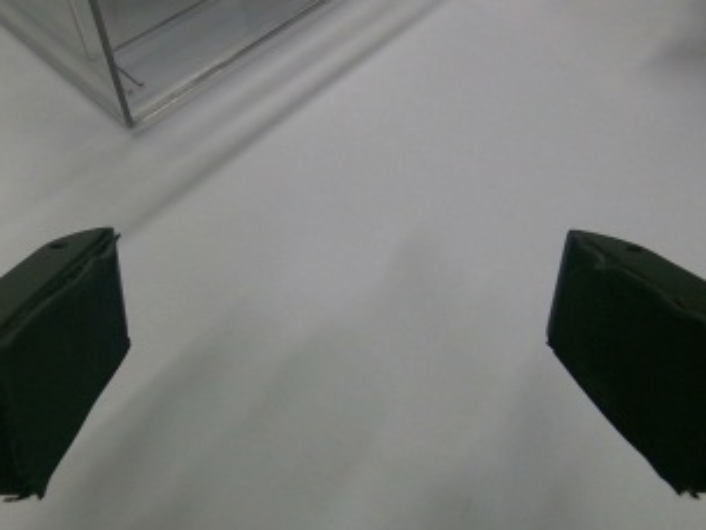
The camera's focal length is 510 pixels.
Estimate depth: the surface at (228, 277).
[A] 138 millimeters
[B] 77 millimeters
[A]
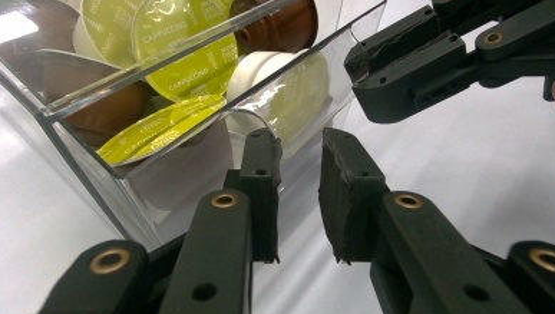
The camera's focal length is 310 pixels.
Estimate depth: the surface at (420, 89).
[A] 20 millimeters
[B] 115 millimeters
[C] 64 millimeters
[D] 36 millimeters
[B]
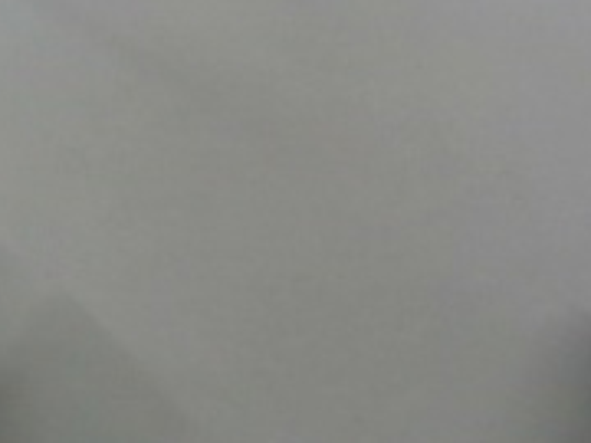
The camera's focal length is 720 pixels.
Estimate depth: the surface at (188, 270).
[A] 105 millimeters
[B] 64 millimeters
[A]
